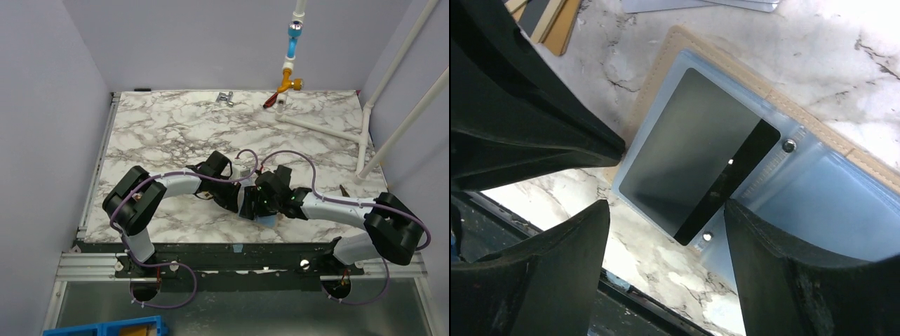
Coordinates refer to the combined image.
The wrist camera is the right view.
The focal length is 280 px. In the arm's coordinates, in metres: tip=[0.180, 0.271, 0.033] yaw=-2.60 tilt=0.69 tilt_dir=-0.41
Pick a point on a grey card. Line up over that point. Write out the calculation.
Grey card: at (689, 140)
Where the gripper would land: (675, 198)
Offset right in the image ~ 0.009 m
Offset up in the image ~ 0.034 m
Image right, in the arm's axes = (cos(yaw), sin(yaw)) = (cos(-2.60), sin(-2.60)) = (-0.857, -0.516)
Image up, in the arm's axes = (-sin(yaw), cos(yaw)) = (0.516, -0.857)
Move = offset right * image right + offset up * image up = 0.009 * (-0.857, -0.516) + 0.034 * (0.516, -0.857) = (0.010, -0.034) m
Goal = tip + move = (0.180, 0.271) + (0.010, -0.034) = (0.190, 0.237) m
Distance to move = sqrt(0.010**2 + (-0.034)**2) = 0.035 m
Lined up already (within 0.02 m)? 0.035 >= 0.02, so no
